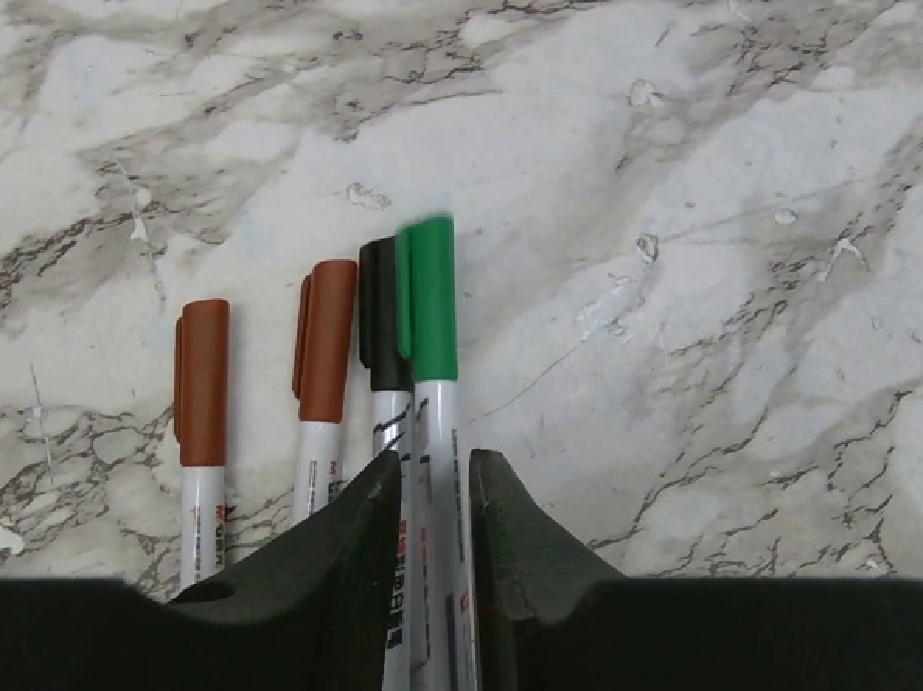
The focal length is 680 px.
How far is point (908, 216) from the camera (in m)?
0.193
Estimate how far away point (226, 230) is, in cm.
18.1
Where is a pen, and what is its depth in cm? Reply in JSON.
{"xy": [328, 286], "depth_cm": 17.1}
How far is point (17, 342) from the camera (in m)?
0.175
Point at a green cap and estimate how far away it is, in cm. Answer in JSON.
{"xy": [423, 241], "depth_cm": 17.0}
